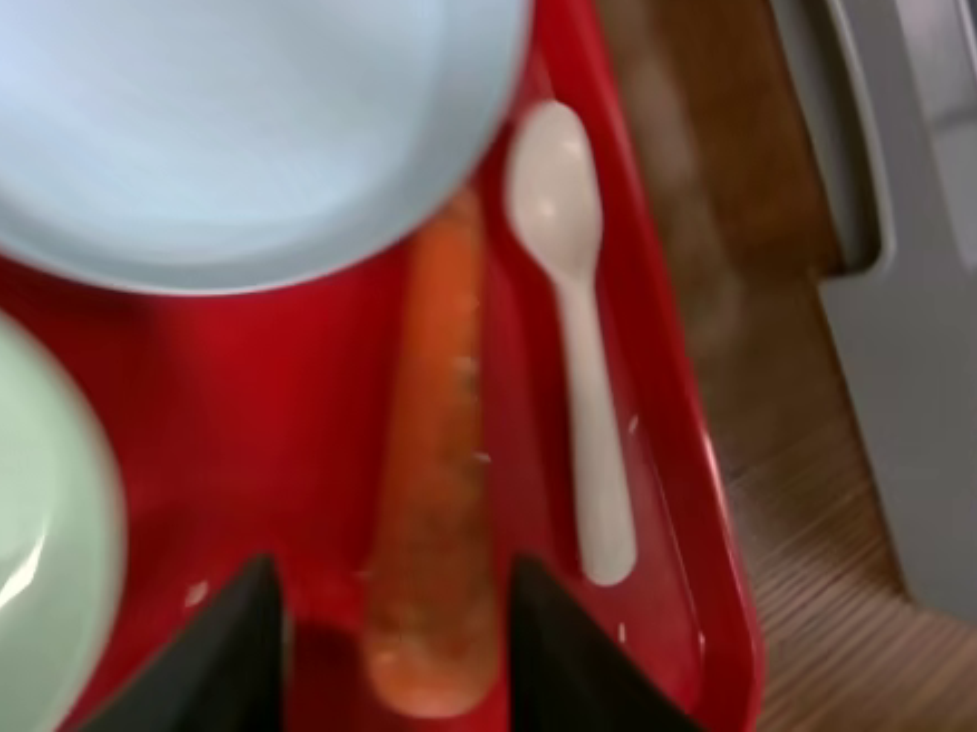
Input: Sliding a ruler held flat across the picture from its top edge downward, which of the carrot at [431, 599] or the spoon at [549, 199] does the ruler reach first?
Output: the spoon
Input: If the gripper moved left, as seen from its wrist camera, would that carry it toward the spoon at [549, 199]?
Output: no
